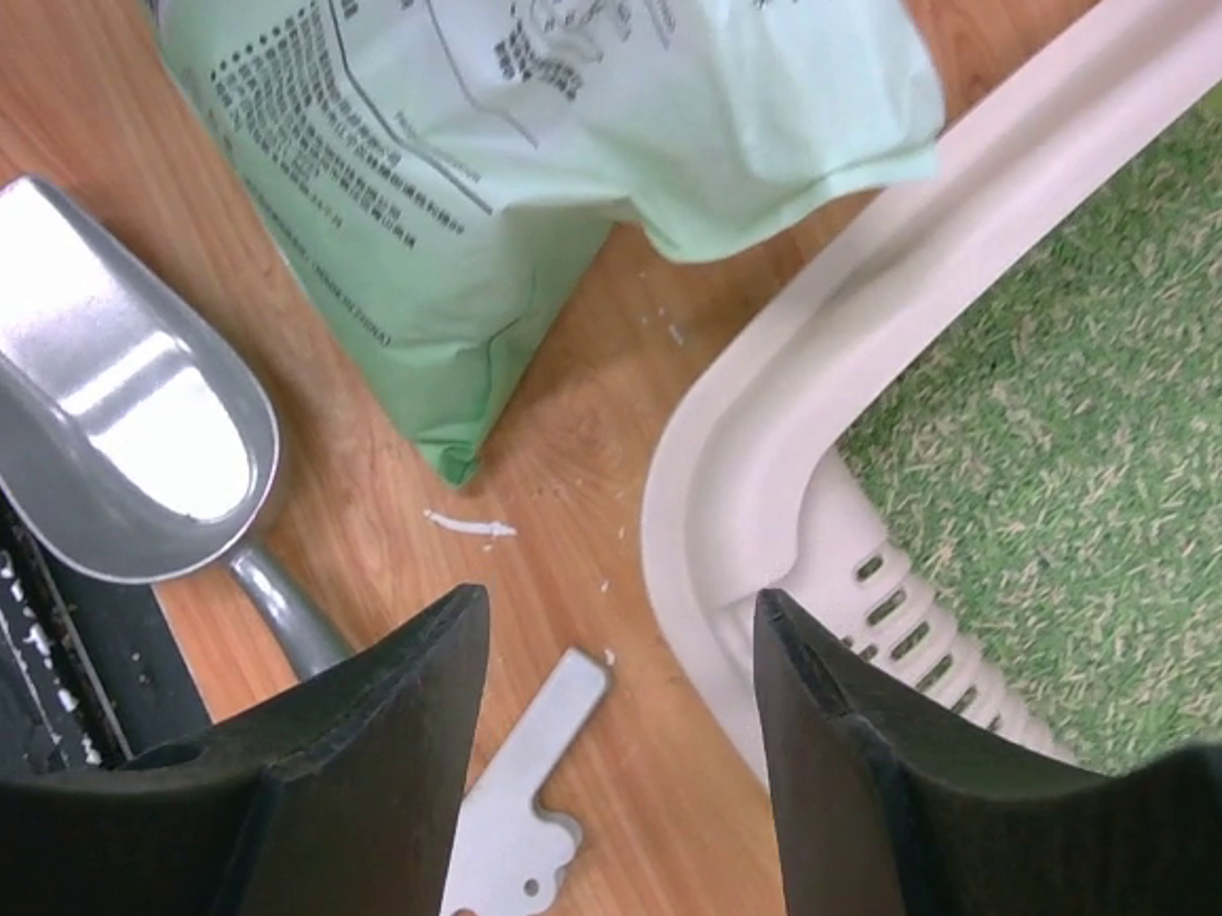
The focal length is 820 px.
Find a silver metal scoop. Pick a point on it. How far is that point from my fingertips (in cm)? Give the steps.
Where the fingertips would meet: pixel (618, 609), depth ≈ 14.9 cm
Silver metal scoop: pixel (134, 433), depth ≈ 28.3 cm
Ahead = object depth − fingertip depth = 28.3 − 14.9 = 13.4 cm
Right of the fingertips ≈ -17.5 cm
Down from the fingertips ≈ -4.3 cm
Total distance = √(ahead² + right² + down²) = √(13.4² + (-17.5)² + (-4.3)²) = 22.5 cm
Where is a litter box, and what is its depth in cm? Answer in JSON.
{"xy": [752, 505], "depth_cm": 21.7}
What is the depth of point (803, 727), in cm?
10.5
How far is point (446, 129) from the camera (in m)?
0.201
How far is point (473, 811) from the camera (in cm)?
29.1
